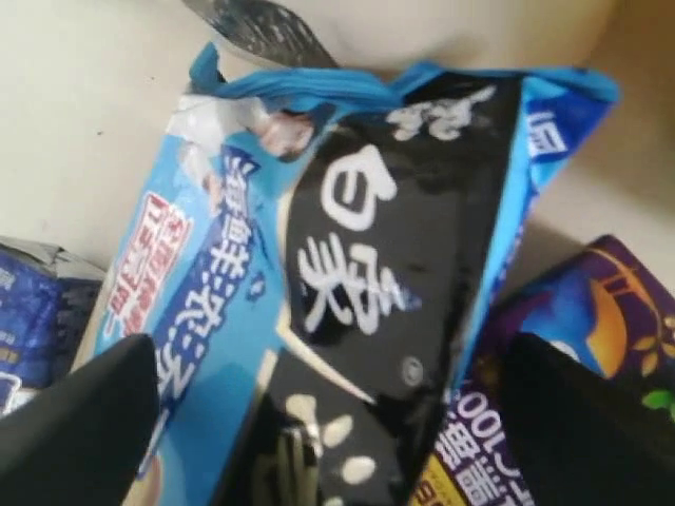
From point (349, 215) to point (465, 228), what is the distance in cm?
2.0

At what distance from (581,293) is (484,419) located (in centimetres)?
3.8

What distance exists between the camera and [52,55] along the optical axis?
250 millimetres

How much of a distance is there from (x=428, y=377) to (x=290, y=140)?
0.053 meters

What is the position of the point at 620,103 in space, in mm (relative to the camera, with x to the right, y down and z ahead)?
(84, -38, 155)

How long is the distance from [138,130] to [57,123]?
0.048 meters

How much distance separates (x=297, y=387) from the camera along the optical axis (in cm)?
9.1

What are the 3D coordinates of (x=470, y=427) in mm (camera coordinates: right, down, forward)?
(33, 48, 127)

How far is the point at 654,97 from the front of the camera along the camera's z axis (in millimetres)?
152

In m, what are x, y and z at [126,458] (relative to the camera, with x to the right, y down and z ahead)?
(-0.041, 0.045, 0.103)

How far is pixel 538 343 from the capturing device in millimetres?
111

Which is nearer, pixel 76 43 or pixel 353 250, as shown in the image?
pixel 353 250

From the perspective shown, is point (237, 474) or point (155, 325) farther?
point (155, 325)

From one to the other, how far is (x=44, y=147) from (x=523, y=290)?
0.218 metres

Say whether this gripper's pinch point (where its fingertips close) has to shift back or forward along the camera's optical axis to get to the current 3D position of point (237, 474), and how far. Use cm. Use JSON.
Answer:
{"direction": "back", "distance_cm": 2.3}

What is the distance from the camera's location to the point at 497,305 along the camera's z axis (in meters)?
0.132

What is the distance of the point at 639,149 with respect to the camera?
0.152m

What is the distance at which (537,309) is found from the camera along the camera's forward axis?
4.94 inches

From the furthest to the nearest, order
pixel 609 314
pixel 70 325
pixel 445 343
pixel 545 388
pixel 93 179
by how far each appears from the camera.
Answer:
pixel 93 179 > pixel 70 325 > pixel 609 314 > pixel 545 388 > pixel 445 343

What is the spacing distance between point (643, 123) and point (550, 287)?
2.54 inches

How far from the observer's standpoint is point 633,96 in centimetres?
15.4

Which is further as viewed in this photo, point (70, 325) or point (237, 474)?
point (70, 325)

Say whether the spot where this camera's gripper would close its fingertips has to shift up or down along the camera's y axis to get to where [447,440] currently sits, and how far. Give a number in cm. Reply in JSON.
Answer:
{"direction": "down", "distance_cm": 2.0}

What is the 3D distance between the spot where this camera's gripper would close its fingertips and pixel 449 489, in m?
0.042

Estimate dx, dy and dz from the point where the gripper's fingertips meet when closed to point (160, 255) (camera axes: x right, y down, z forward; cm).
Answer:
(-4.4, -2.6, 1.1)

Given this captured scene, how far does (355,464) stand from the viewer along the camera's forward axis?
83 mm

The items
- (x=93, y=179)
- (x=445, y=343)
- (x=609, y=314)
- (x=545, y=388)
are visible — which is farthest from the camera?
(x=93, y=179)
